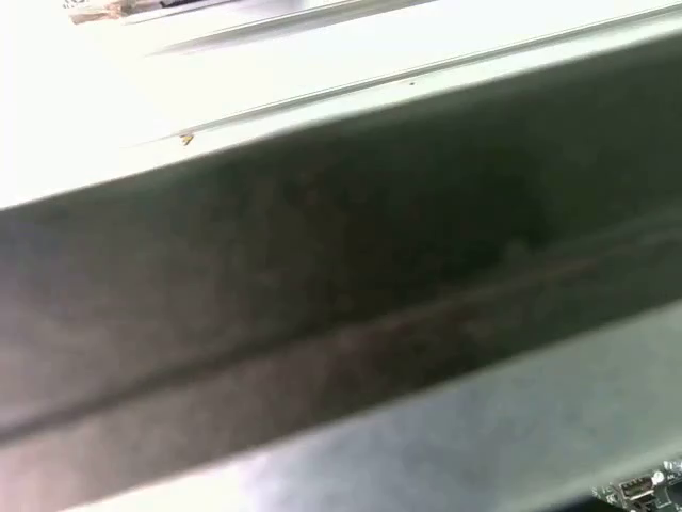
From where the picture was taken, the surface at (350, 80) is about 20.0cm away.
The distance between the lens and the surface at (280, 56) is 19.7cm.
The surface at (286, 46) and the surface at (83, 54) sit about 9.1cm from each other.
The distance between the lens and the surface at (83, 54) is 18.7cm.
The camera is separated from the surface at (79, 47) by 18.7cm.
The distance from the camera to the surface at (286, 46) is 19.7cm.
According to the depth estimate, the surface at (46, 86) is 18.4cm from the camera.
